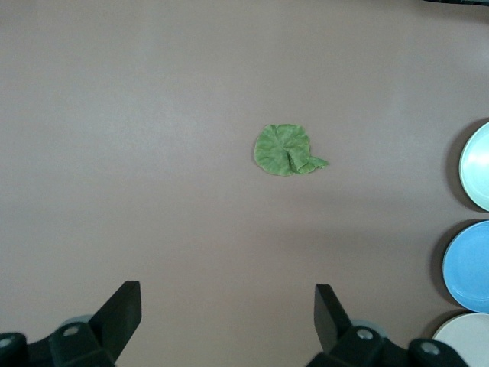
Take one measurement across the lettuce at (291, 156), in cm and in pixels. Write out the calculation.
Real span ≈ 10.2 cm
Endpoints: (291, 124), (291, 174)
Span in pixels = 174 − 124 = 50 px
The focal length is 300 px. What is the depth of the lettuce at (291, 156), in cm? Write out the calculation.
Depth = focal length × real span / span in pixels = 300 × 10.2 / 50 = 61.2 cm
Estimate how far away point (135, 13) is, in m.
0.587
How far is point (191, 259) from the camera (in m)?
0.631
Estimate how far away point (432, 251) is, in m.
0.628
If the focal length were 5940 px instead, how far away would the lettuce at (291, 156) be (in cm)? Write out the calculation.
Depth = focal length × real span / span in pixels = 5940 × 10.2 / 50 = 1211.8 cm
